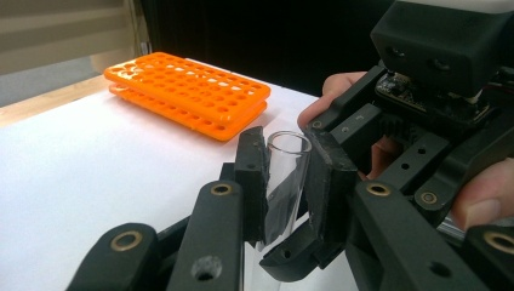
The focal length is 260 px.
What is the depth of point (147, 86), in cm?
37.5
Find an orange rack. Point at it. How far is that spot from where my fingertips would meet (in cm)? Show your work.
Where the fingertips would meet: pixel (280, 160), depth: about 11.2 cm
Orange rack: pixel (207, 98), depth: about 36.0 cm
Forward = object depth - fingertip depth = 36.0 - 11.2 = 24.8 cm
Right of the fingertips: about -7.6 cm
Down from the fingertips: about -7.0 cm
Straight-line distance = sqrt(forward^2 + right^2 + down^2) = sqrt(24.8^2 + (-7.6)^2 + (-7.0)^2) = 26.9 cm
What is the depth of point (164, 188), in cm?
28.7
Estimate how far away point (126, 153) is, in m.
0.328
